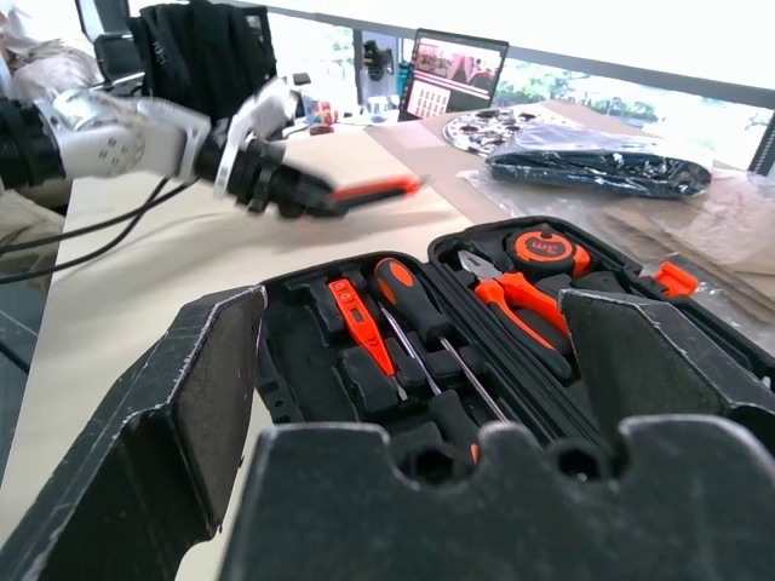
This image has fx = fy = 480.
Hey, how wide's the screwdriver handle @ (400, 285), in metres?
About 0.025 metres
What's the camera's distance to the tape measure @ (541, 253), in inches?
About 15.1 inches
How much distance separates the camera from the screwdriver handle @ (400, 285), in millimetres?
About 349 millimetres
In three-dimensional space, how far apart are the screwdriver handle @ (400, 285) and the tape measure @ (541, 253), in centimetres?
About 12.3 centimetres
